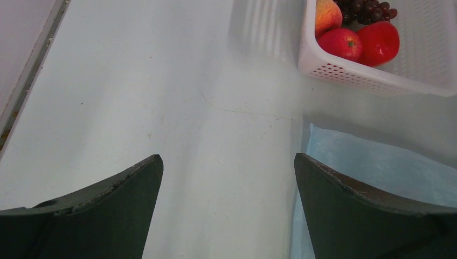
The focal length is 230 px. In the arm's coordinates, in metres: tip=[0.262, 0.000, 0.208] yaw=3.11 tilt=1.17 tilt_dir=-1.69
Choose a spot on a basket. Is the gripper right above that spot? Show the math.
Basket: pixel (371, 78)
Going straight down, the gripper lands at: (202, 181)
Gap right in the image: about 0.233 m
Gap up in the image: about 0.141 m
Image right, in the arm's axes = (cos(yaw), sin(yaw)) = (cos(3.11), sin(3.11)) = (-1.000, 0.032)
Image up, in the arm's axes = (-sin(yaw), cos(yaw)) = (-0.032, -1.000)
Move = gap right * image right + gap up * image up = 0.233 * (-1.000, 0.032) + 0.141 * (-0.032, -1.000) = (-0.238, -0.134) m
Goal = tip + move = (0.262, 0.000) + (-0.238, -0.134) = (0.024, -0.134) m
Distance to move = sqrt((-0.238)^2 + (-0.134)^2) = 0.273 m
Lined up (within 0.02 m)? 0.273 >= 0.02, so no
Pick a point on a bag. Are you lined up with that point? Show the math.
Bag: pixel (376, 167)
Going straight down, the gripper lands at: (202, 181)
Gap right in the image: about 0.306 m
Gap up in the image: about 0.027 m
Image right, in the arm's axes = (cos(yaw), sin(yaw)) = (cos(3.11), sin(3.11)) = (-1.000, 0.032)
Image up, in the arm's axes = (-sin(yaw), cos(yaw)) = (-0.032, -1.000)
Move = gap right * image right + gap up * image up = 0.306 * (-1.000, 0.032) + 0.027 * (-0.032, -1.000) = (-0.307, -0.017) m
Goal = tip + move = (0.262, 0.000) + (-0.307, -0.017) = (-0.045, -0.017) m
Distance to move = sqrt((-0.307)^2 + (-0.017)^2) = 0.307 m
Lined up (within 0.02 m)? 0.307 >= 0.02, so no
